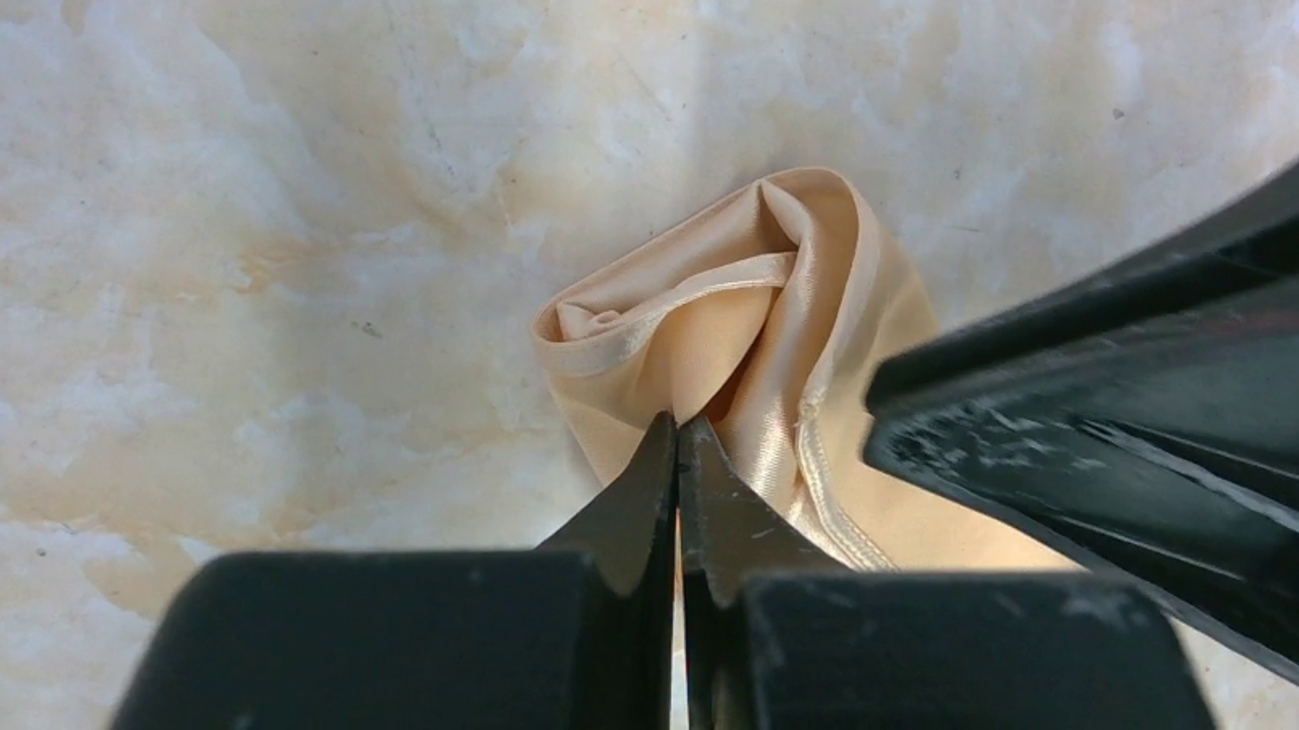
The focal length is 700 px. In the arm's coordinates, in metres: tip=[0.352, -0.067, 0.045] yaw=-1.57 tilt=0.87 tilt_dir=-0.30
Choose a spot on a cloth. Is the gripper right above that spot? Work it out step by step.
Cloth: at (738, 325)
Spot straight below the gripper: (644, 413)
Gap right in the image: about 0.010 m
Gap up in the image: about 0.023 m
Image right, in the arm's axes = (cos(yaw), sin(yaw)) = (cos(-1.57), sin(-1.57)) = (0.001, -1.000)
Image up, in the arm's axes = (-sin(yaw), cos(yaw)) = (1.000, 0.001)
Move = gap right * image right + gap up * image up = 0.010 * (0.001, -1.000) + 0.023 * (1.000, 0.001) = (0.023, -0.010) m
New position = tip + move = (0.352, -0.067) + (0.023, -0.010) = (0.375, -0.077) m
Length of the move = sqrt(0.023^2 + (-0.010)^2) = 0.025 m
Lined up (within 0.02 m)? 0.025 >= 0.02, so no
